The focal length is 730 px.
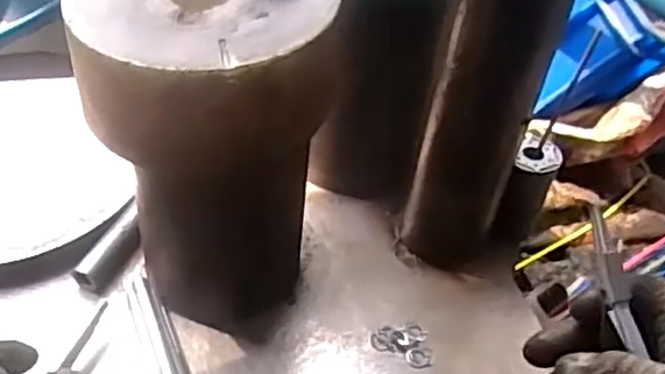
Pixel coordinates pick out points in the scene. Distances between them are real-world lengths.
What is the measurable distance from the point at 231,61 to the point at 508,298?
0.287 metres

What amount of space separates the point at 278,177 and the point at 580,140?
382mm

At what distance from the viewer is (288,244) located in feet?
1.679

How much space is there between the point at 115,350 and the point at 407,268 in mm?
218

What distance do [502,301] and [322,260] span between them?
127 millimetres

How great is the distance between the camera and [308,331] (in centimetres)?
50.0

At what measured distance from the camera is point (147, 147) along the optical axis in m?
0.376

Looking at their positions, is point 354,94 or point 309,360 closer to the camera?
point 309,360

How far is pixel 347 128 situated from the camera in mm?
574

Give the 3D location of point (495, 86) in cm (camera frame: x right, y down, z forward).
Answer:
(9.2, -5.7, 45.4)

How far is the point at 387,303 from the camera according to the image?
523 mm

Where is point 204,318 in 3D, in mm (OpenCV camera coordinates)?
(-88, 91, 493)

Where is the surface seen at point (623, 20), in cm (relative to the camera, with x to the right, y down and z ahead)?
(25.5, -14.7, 72.3)

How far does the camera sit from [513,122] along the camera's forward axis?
0.473 meters

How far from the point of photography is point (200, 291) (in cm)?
47.8

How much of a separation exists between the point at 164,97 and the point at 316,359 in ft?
0.731

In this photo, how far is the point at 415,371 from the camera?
1.600ft

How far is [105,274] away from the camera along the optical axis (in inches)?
19.84

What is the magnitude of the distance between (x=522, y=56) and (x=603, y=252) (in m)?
0.119

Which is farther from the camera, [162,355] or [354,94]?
[354,94]
